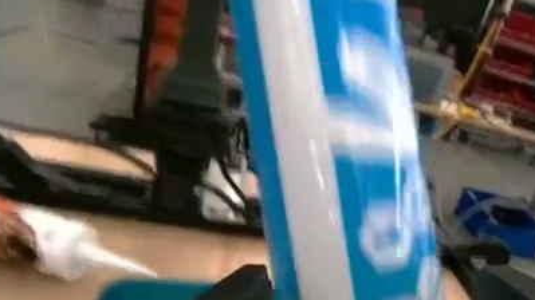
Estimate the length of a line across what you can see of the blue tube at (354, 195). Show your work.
Actual span: about 3.9 cm
Edge pixels: (263, 209), (424, 186)
Span in the image = sqrt((424 - 263)^2 + (209 - 186)^2) = 163 px
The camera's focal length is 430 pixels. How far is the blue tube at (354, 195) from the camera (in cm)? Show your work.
Depth = focal length * actual span / span in the image = 430 * 3.9 / 163 = 10.3 cm
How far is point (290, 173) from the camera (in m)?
0.098
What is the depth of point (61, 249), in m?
0.345
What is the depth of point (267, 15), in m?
0.100
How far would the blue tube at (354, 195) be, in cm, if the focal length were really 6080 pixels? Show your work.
Depth = focal length * actual span / span in the image = 6080 * 3.9 / 163 = 145.5 cm
